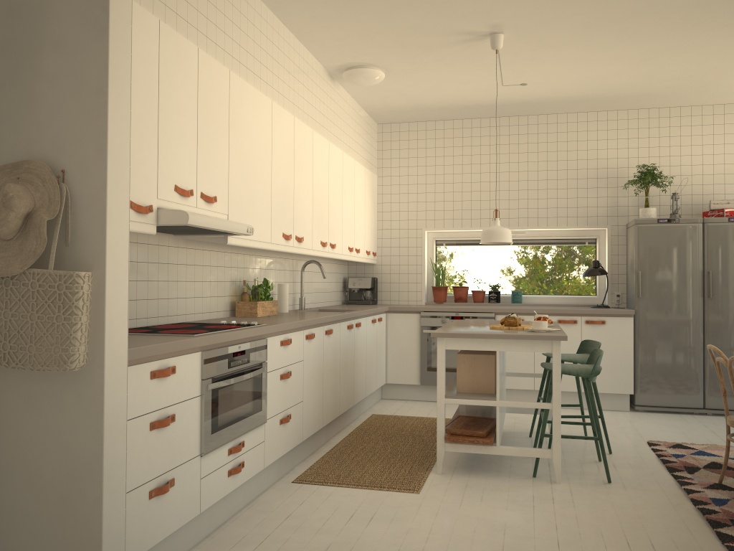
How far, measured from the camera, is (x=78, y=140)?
2069mm

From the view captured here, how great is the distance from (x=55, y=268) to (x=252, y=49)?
7.18 ft

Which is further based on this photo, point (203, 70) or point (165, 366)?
point (203, 70)

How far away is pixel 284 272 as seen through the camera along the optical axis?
5167 millimetres

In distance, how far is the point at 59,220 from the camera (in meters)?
2.03

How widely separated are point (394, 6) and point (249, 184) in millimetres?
1466

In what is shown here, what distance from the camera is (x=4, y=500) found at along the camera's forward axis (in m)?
2.11

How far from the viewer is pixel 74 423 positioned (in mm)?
2052

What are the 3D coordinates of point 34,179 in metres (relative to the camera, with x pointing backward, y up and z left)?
(-2.07, 0.30, 1.08)

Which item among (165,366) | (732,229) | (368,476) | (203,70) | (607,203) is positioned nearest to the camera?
(165,366)

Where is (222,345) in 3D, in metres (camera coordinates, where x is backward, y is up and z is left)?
(-2.95, -0.35, 0.67)

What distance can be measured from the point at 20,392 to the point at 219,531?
127 centimetres

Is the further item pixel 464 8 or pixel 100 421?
pixel 464 8

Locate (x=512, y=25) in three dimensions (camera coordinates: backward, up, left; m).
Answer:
(-4.28, 1.65, -0.98)

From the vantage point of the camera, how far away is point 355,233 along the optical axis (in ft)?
19.8

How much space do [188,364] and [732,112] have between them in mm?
5798

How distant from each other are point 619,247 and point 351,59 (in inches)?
129

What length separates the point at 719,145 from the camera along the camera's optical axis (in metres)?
6.11

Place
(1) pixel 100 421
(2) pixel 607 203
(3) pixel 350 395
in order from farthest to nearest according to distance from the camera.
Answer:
(2) pixel 607 203, (3) pixel 350 395, (1) pixel 100 421

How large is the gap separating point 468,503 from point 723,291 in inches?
142

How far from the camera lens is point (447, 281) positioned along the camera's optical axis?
22.7ft

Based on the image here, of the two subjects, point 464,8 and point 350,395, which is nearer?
point 464,8

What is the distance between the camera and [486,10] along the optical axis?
4.05 m
